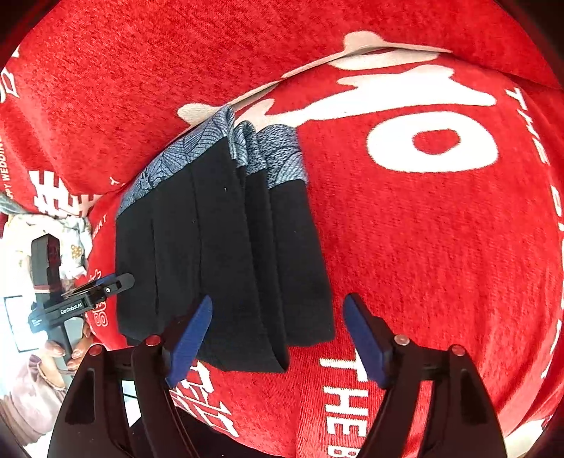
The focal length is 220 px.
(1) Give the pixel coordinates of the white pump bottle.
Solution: No white pump bottle visible.
